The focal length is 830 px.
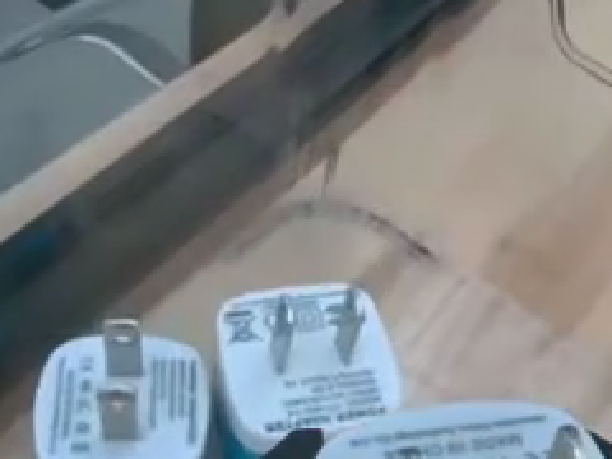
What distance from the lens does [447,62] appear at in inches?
11.03

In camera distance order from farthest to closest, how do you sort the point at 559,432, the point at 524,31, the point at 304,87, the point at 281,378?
the point at 524,31, the point at 304,87, the point at 281,378, the point at 559,432

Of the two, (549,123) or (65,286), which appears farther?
(549,123)

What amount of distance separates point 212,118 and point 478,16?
0.386 feet

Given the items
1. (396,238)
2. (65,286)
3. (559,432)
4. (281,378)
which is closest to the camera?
(559,432)

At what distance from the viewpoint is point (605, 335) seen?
218 mm

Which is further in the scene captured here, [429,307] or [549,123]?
[549,123]

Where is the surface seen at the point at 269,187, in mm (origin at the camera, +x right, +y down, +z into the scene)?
(-10, -11, 234)

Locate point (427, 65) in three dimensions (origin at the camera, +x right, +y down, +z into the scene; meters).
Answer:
(0.041, -0.054, 0.277)

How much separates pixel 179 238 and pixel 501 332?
8.7 centimetres

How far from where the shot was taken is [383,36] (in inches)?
11.00

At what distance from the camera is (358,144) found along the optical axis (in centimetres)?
24.9

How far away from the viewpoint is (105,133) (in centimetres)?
22.2

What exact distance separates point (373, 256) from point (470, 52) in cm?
9.9

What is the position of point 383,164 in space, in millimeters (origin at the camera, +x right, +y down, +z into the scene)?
(23, -19, 245)

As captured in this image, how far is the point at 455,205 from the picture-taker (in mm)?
240

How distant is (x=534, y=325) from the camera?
0.216 m

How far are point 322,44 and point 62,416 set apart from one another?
15.8cm

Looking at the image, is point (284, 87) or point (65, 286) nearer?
point (65, 286)

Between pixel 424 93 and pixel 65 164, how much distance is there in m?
0.116

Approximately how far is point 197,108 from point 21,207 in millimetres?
55

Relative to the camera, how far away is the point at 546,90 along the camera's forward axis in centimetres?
27.9

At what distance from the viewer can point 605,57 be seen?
296mm
